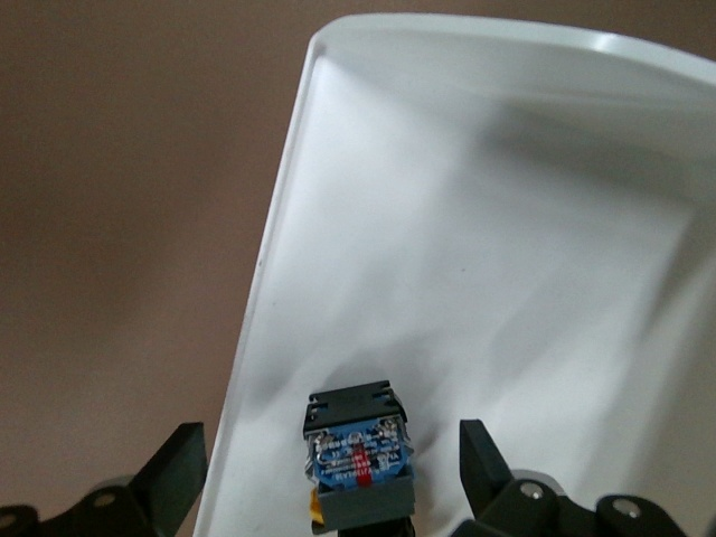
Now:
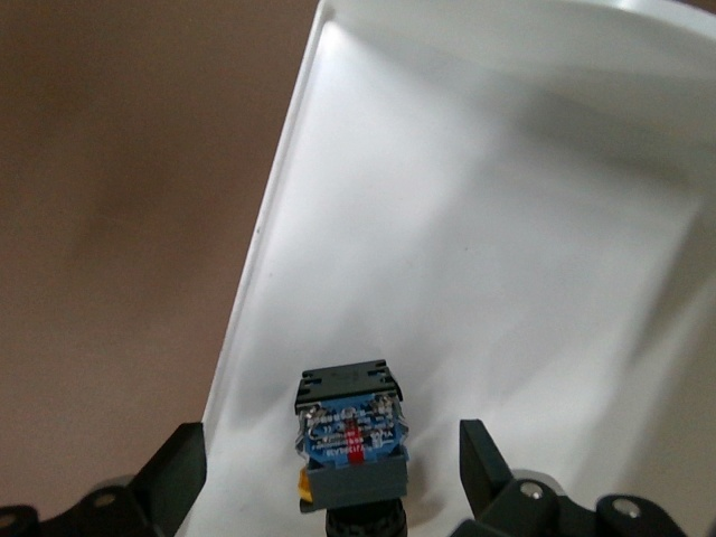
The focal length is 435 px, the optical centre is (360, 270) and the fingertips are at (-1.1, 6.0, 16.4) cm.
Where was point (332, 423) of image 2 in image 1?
[340, 448]
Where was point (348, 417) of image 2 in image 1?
[355, 442]
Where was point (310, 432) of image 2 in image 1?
[319, 457]
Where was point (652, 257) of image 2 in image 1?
[649, 263]
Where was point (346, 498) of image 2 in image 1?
[356, 519]
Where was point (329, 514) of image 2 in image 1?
[340, 533]
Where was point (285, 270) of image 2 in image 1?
[288, 298]
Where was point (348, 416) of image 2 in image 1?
[355, 441]
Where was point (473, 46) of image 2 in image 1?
[454, 72]
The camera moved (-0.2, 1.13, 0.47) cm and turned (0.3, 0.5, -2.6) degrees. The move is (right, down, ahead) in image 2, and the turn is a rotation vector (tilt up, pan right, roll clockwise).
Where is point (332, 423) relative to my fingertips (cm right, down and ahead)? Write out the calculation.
Same point in image 1: (340, 448)
Lens distortion: small
Corrected for the turn = (340, 448) rotated by (-0.3, -0.5, 2.6) degrees = (328, 450)
Shift in y = 450 − 423 = 27 px
Pixels from centre = 450 − 270 = 180 px
Depth = (focal length × move down − pixels from centre × move ahead) / shift = (435 × 1.13 − 180 × 0.47) / 27 = (491.55 − 84.6) / 27 = 406.95 / 27 = 15.1 cm
Right of the camera = (x − centre x) × depth / focal length = (332 − 360) × 15.1 / 435 = -1.0 cm
Down from the camera = (y − centre y) × depth / focal length = (423 − 270) × 15.1 / 435 = 5.3 cm
From the fingertips = (right, down, depth) − fingertips = (-1.0, 5.3, 15.1) − (-1.1, 6.0, 16.4) = (0.1, -0.7, -1.3) cm
Is that point where the fingertips would close? yes
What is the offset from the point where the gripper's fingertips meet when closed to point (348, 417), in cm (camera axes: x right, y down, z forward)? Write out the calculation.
Same point in image 1: (355, 442)
Lens distortion: small
Corrected for the turn = (355, 442) rotated by (-0.3, -0.5, 2.6) degrees = (343, 444)
Shift in y = 444 − 417 = 27 px
Pixels from centre = 444 − 270 = 174 px
Depth = (focal length × move down − pixels from centre × move ahead) / shift = (435 × 1.13 − 174 × 0.47) / 27 = (491.55 − 81.78) / 27 = 409.77 / 27 = 15.2 cm
Right of the camera = (x − centre x) × depth / focal length = (348 − 360) × 15.2 / 435 = -0.4 cm
Down from the camera = (y − centre y) × depth / focal length = (417 − 270) × 15.2 / 435 = 5.1 cm
From the fingertips = (right, down, depth) − fingertips = (-0.4, 5.1, 15.2) − (-1.1, 6.0, 16.4) = (0.7, -0.9, -1.2) cm
Is that point where the fingertips would close? yes
